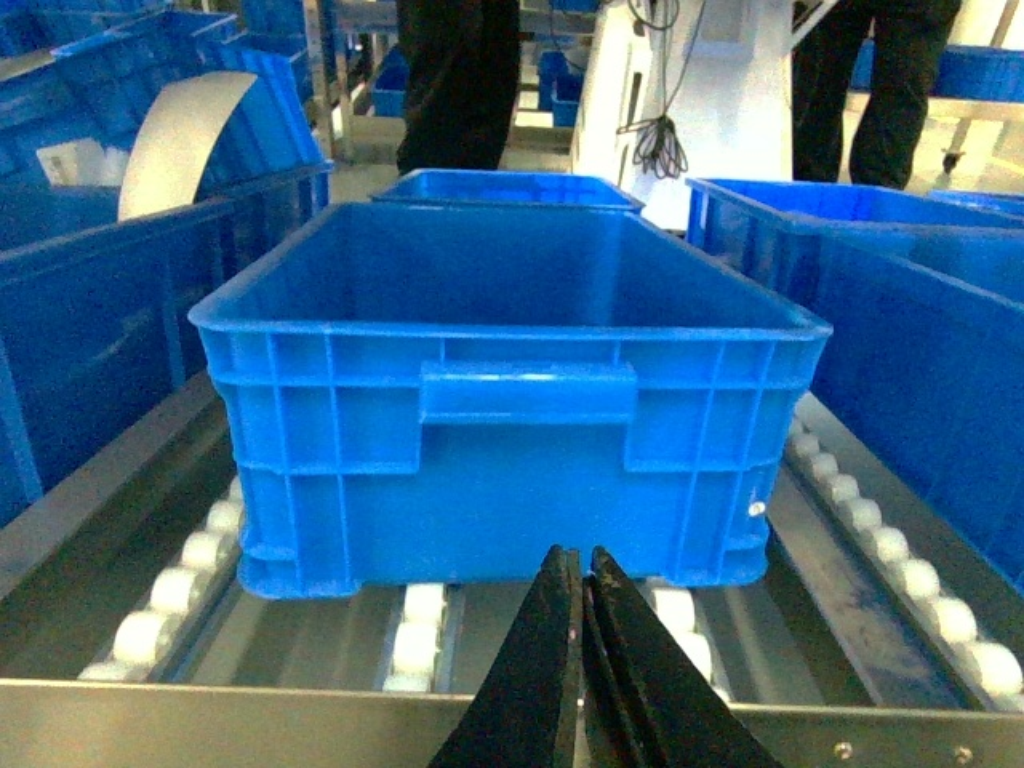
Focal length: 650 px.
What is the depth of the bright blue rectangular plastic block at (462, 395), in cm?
33.0
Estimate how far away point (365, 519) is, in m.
0.35
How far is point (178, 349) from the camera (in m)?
0.60
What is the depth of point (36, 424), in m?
0.42
